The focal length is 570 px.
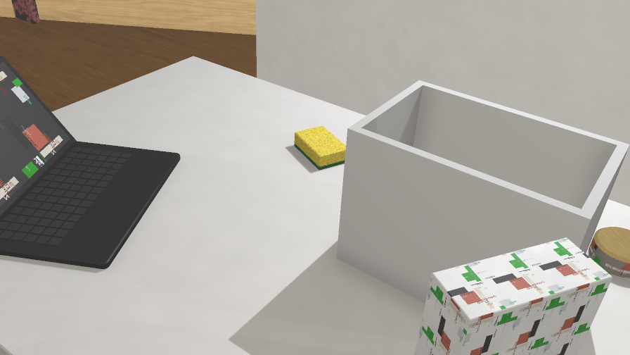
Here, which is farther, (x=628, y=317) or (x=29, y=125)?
(x=29, y=125)

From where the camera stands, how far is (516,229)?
64.4 centimetres

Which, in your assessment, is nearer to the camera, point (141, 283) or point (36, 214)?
point (141, 283)

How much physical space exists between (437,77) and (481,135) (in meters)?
0.602

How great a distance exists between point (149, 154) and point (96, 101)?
0.948ft

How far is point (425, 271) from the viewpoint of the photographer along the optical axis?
0.753 meters

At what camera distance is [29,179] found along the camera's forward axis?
951mm

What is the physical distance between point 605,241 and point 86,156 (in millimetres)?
878

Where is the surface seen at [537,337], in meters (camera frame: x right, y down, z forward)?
(0.206, 0.148, 0.527)

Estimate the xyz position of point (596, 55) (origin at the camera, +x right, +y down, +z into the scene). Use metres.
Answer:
(0.579, -0.251, 1.169)

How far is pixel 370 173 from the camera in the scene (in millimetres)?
737

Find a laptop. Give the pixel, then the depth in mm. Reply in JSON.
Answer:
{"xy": [67, 184], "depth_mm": 952}

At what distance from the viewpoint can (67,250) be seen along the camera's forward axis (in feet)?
2.687

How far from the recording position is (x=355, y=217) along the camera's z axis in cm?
78.7

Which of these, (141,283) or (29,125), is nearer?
(141,283)

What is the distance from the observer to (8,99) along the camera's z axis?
3.189ft

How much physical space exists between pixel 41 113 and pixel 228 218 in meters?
0.412

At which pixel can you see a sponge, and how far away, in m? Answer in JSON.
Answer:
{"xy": [320, 147], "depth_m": 1.055}

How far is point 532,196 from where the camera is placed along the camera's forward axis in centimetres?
61.6
